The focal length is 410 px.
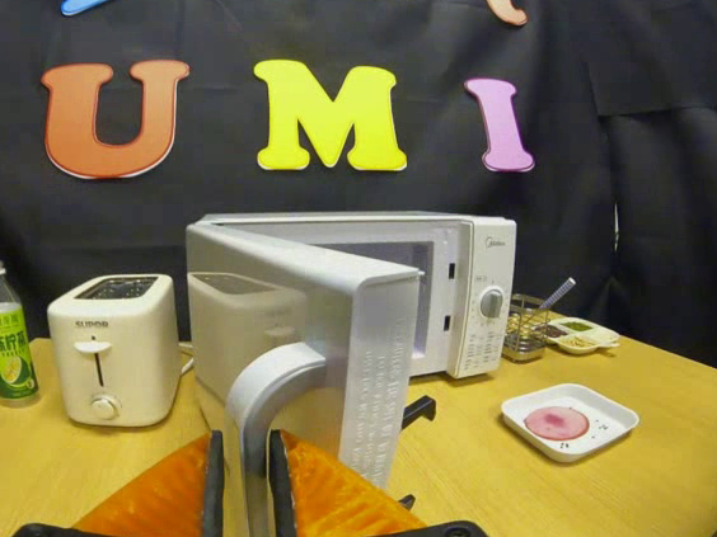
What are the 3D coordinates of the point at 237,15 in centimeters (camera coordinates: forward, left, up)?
(71.8, 23.1, 64.8)

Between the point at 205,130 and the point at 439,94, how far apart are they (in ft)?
1.851

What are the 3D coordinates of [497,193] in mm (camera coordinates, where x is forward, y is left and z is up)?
(955, -353, 203)

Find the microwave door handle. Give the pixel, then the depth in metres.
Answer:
[265, 408], 0.134 metres

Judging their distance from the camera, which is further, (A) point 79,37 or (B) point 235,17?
(B) point 235,17

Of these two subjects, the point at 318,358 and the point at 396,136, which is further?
the point at 396,136

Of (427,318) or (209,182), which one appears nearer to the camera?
(427,318)

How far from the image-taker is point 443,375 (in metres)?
0.555

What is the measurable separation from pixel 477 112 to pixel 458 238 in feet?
1.992

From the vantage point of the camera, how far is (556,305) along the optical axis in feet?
3.396

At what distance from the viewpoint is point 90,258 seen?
636mm

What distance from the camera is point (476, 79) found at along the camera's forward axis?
0.917 metres

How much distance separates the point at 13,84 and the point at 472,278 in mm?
914

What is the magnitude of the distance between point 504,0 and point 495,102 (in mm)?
447

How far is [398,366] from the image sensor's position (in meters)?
0.148

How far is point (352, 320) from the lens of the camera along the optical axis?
0.134 m

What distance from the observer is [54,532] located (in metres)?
0.053

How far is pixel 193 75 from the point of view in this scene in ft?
2.289
